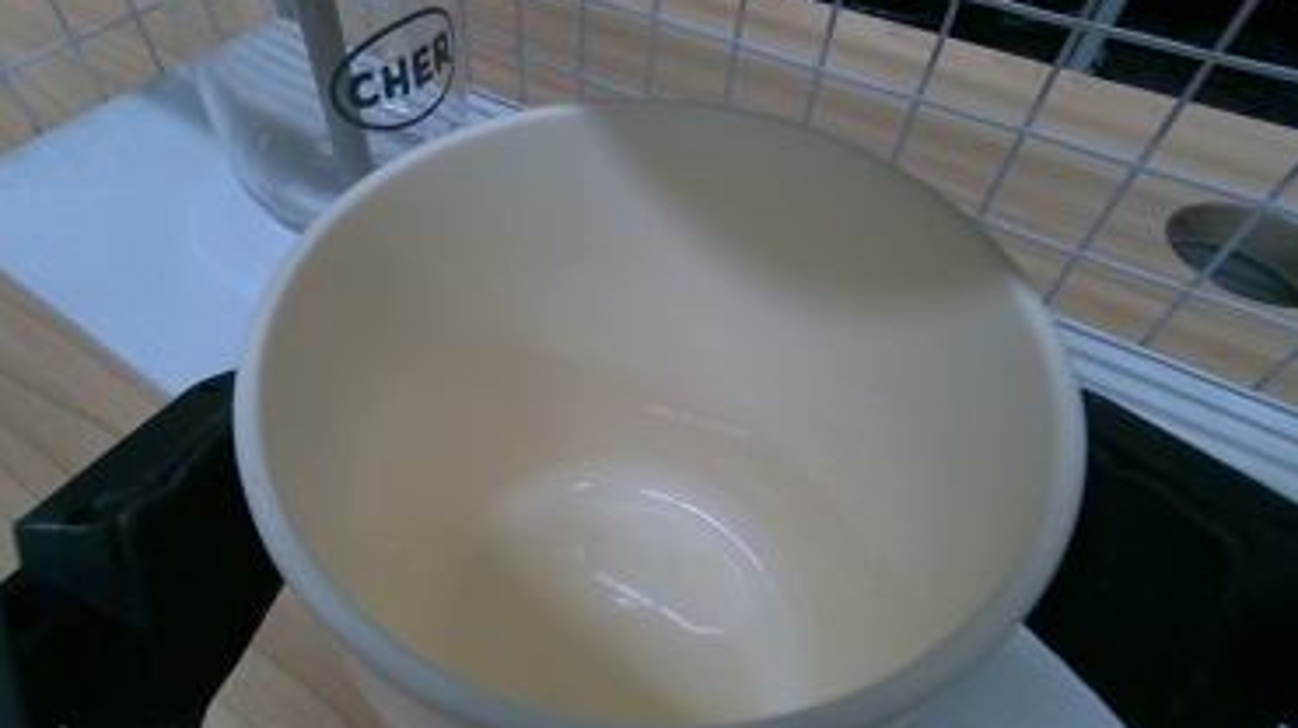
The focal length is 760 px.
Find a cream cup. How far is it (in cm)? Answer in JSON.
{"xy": [652, 463], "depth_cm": 14.7}
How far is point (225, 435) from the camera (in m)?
0.075
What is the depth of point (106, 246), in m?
0.224
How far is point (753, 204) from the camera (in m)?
0.103
